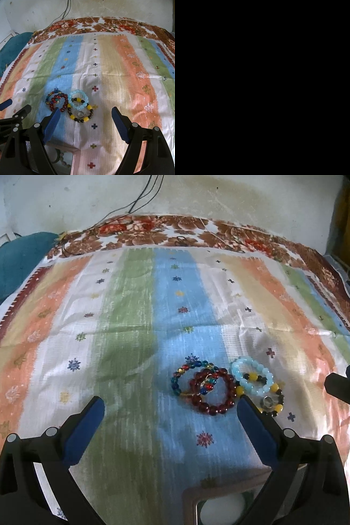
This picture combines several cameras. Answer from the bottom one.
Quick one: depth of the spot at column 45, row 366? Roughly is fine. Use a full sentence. The estimated depth of the spot at column 45, row 366 from the camera is 0.22 metres.
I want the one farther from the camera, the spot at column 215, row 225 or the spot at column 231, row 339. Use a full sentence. Of the pair the spot at column 215, row 225 and the spot at column 231, row 339, the one farther out is the spot at column 215, row 225.
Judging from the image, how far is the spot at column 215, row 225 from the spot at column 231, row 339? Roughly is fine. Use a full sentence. The distance from the spot at column 215, row 225 to the spot at column 231, row 339 is 0.68 metres.
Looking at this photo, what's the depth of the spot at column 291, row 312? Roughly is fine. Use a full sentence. The image puts the spot at column 291, row 312 at a depth of 0.35 metres.
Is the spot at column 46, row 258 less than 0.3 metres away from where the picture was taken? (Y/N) N
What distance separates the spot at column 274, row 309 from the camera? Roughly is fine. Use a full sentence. Measured from the camera, the spot at column 274, row 309 is 0.34 metres away.
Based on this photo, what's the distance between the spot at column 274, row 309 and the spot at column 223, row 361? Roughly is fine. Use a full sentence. The distance of the spot at column 274, row 309 from the spot at column 223, row 361 is about 0.22 metres.
